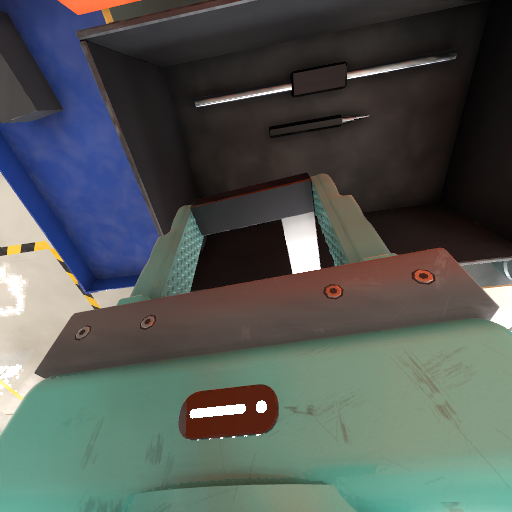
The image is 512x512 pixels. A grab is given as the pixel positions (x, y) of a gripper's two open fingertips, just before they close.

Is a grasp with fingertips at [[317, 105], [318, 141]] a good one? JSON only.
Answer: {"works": true}

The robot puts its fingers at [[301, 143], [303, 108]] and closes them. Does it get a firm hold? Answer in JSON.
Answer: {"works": true}

